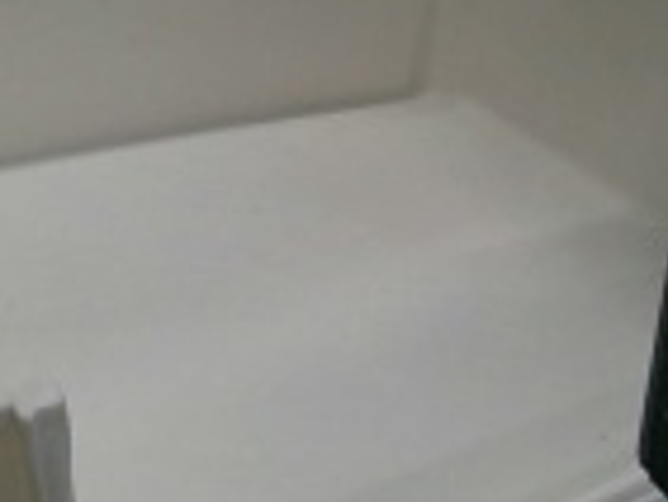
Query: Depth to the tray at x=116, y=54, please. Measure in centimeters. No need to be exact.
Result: Maybe 32 cm.
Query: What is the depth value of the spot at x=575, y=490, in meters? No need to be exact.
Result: 0.25 m from the camera.
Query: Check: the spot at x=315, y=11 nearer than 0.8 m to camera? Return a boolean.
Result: true
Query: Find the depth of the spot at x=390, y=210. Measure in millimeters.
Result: 332 mm.
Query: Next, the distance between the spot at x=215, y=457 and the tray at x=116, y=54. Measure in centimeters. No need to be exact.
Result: Looks like 15 cm.
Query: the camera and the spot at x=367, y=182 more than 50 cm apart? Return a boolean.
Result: false
